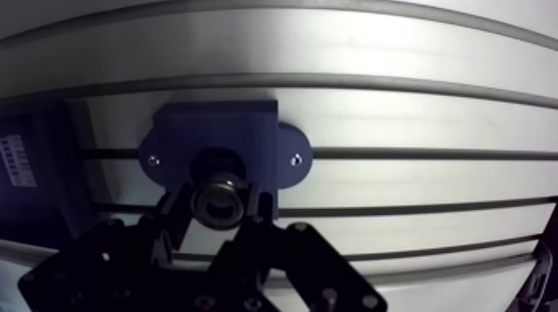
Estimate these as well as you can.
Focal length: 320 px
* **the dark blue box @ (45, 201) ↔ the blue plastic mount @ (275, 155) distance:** 21.4 centimetres
